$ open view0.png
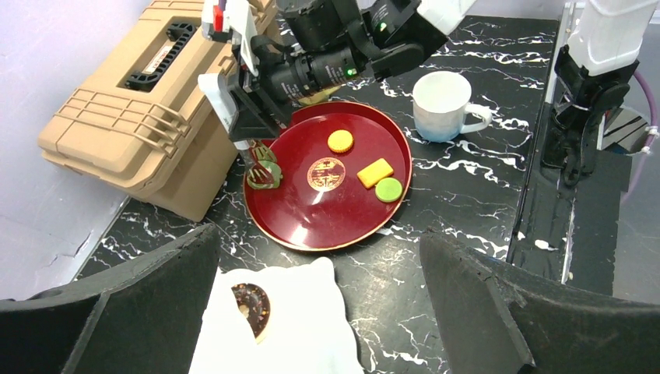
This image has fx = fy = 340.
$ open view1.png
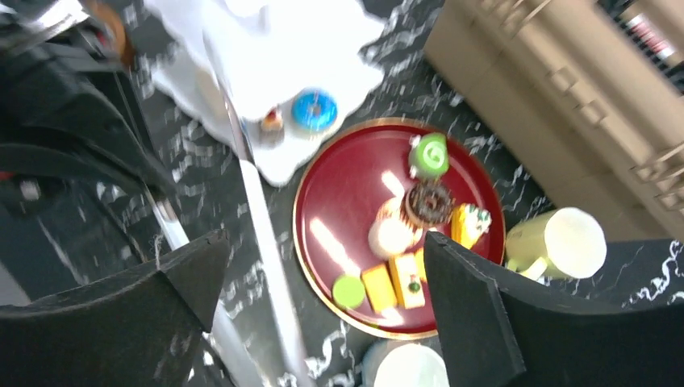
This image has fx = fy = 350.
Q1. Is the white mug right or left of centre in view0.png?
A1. Right

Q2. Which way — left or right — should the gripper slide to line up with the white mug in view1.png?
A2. Right

